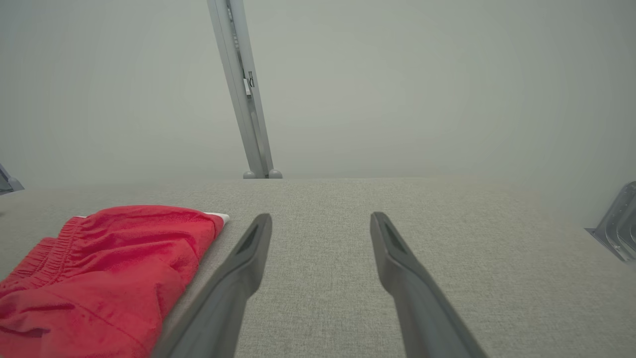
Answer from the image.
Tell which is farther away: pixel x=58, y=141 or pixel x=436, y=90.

pixel x=58, y=141

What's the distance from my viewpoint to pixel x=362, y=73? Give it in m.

around 0.548 m

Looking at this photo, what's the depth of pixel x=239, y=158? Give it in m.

around 0.711 m

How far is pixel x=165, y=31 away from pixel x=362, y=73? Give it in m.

around 0.459 m

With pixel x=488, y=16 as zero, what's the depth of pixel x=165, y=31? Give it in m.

around 0.088 m

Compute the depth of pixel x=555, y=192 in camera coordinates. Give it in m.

around 0.626 m

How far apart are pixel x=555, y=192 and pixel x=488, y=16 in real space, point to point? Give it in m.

around 0.481 m

